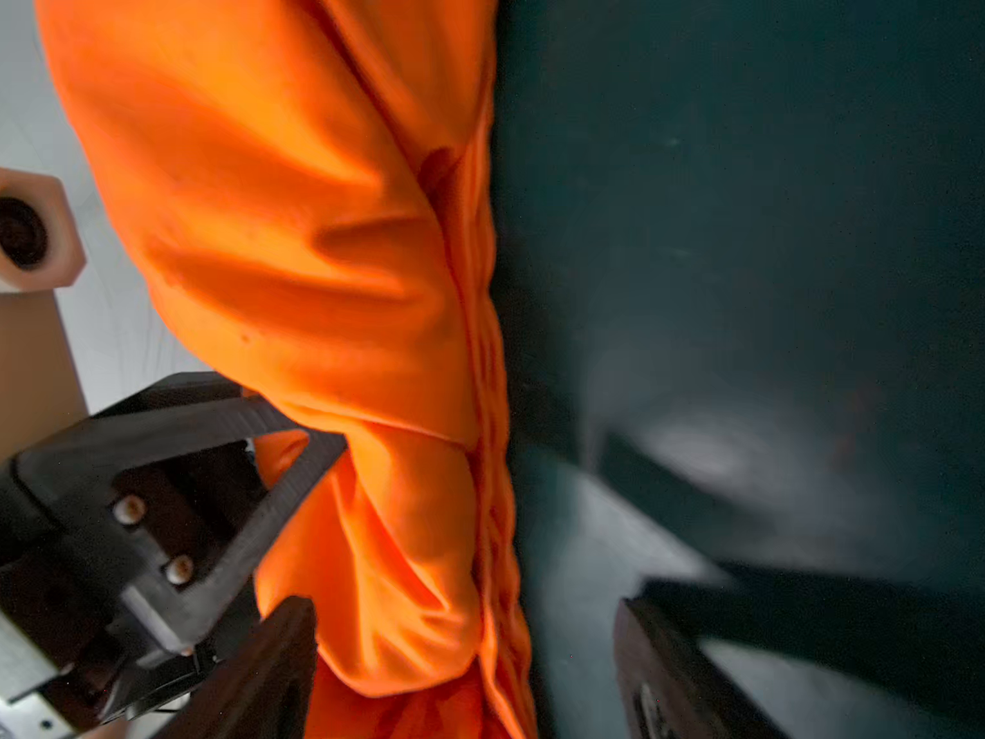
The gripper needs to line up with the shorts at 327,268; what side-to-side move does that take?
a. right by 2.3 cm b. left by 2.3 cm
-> b
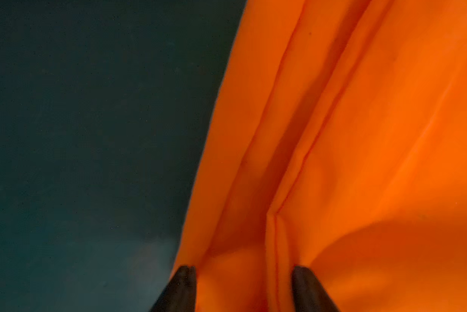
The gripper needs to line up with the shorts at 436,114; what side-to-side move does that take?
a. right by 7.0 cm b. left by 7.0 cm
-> a
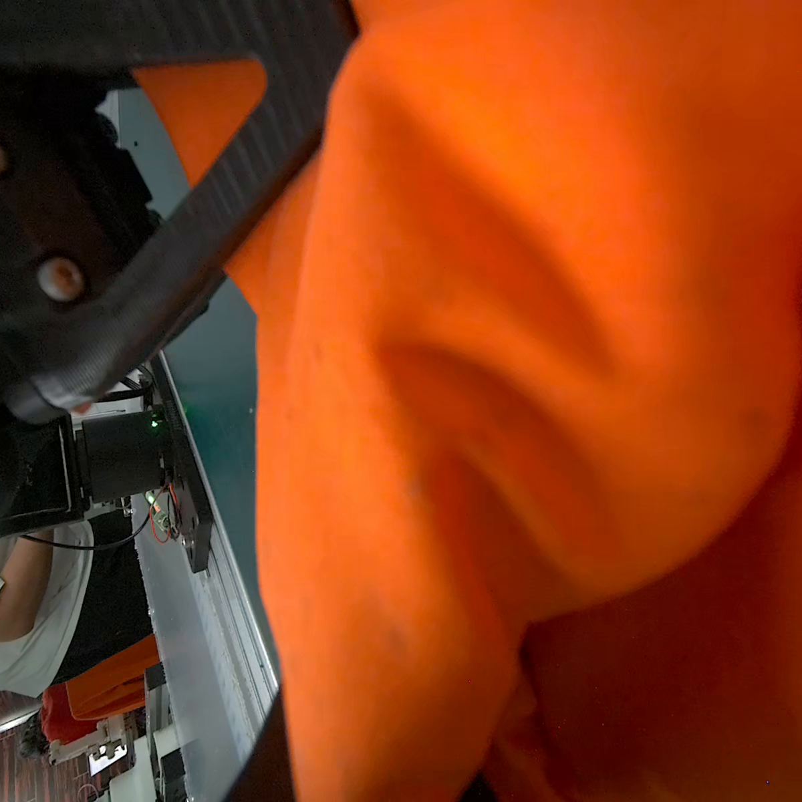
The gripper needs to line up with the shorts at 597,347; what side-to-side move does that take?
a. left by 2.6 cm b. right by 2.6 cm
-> b
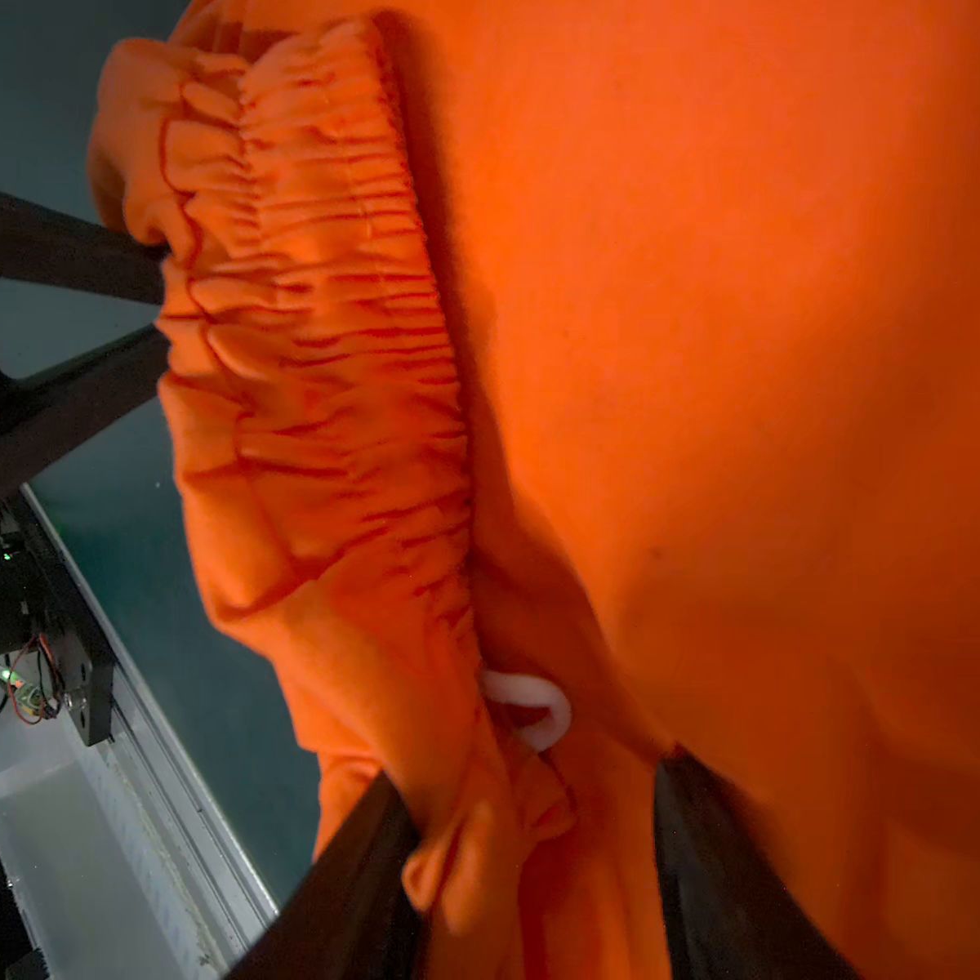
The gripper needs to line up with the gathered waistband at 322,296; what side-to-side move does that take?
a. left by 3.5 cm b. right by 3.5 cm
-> a
